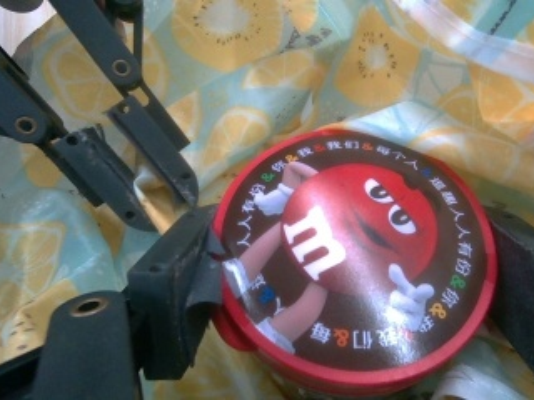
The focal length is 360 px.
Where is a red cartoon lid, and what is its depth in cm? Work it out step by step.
Pixel: (352, 225)
Edges: (224, 262), (494, 262)
Apparent size = 494 − 224 = 270 px
Real size ≈ 5.9 cm
Distance from the camera = focal length × real size ÷ apparent size = 360 × 5.9 ÷ 270 = 7.9 cm
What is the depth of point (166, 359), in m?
0.07
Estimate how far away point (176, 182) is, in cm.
12.3
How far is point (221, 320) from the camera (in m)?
0.07
